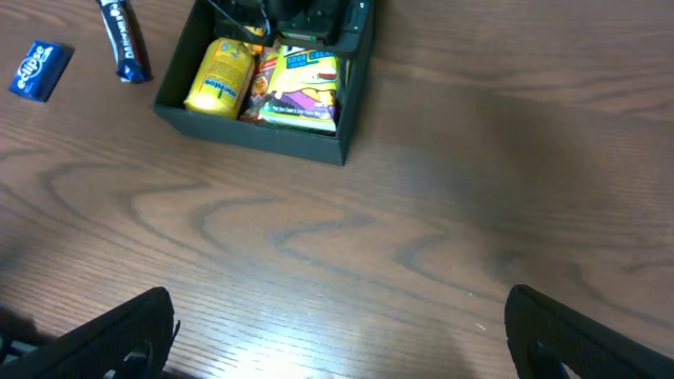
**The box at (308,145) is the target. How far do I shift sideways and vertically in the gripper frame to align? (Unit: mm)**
left by 28 mm, down by 36 mm

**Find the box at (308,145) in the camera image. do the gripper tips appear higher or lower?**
lower

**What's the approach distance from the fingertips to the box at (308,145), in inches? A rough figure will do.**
roughly 11 in

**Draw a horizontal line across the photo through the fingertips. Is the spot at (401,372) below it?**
yes

